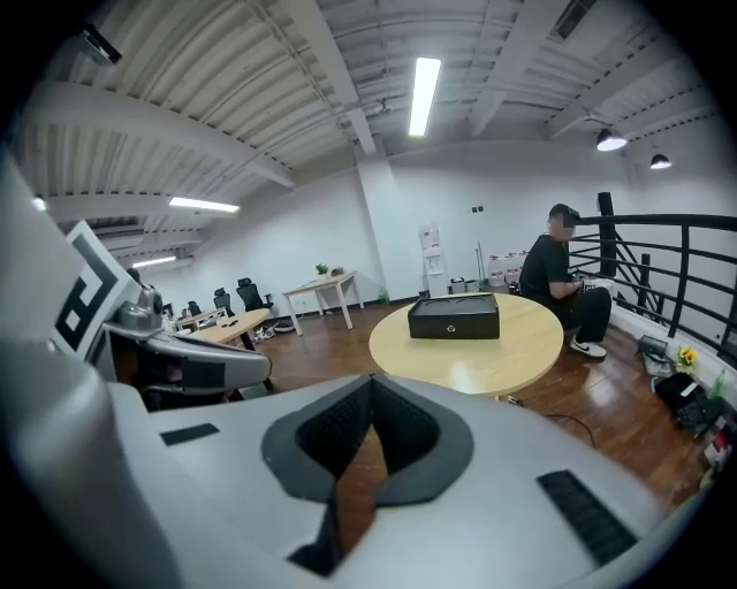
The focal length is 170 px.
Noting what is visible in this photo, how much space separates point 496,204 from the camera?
2422 millimetres

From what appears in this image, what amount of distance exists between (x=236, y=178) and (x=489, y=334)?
3.95 meters

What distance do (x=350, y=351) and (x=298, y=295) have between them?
2.24 m

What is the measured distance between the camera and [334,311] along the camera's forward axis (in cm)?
352.2

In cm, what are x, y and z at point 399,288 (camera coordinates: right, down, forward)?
(51.3, -4.2, 301.1)

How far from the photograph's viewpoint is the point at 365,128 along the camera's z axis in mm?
1789

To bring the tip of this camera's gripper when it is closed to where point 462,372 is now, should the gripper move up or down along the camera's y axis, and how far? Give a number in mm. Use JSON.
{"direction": "down", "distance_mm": 112}

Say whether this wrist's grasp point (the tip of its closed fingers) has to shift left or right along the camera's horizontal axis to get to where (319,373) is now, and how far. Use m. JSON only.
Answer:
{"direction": "left", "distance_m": 0.492}

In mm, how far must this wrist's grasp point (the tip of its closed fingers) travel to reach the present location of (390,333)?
475

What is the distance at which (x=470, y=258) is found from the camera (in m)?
2.75

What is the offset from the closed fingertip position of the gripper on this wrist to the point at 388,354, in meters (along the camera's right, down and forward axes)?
(0.057, 0.117, 0.336)

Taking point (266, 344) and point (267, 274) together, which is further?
point (267, 274)

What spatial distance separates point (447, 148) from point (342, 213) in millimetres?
2193

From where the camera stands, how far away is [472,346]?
1.228ft

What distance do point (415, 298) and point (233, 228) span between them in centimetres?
446.8

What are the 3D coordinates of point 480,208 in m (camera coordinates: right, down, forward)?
(1.890, -1.394, 2.514)

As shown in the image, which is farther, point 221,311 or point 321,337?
point 221,311

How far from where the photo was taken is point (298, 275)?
3.49 metres

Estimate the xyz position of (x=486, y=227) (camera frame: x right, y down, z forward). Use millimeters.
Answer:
(2001, -1088, 2564)

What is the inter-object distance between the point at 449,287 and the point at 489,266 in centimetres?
80.4

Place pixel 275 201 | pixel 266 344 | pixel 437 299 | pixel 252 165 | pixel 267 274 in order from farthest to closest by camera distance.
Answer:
pixel 267 274, pixel 275 201, pixel 266 344, pixel 252 165, pixel 437 299

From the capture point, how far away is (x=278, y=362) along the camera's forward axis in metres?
1.95

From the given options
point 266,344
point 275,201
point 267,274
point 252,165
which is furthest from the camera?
point 267,274

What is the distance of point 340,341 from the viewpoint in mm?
2205

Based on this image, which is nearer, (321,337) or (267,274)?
(321,337)

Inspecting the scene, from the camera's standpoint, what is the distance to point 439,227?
2.75 meters

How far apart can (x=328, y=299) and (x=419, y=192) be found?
263.1 centimetres
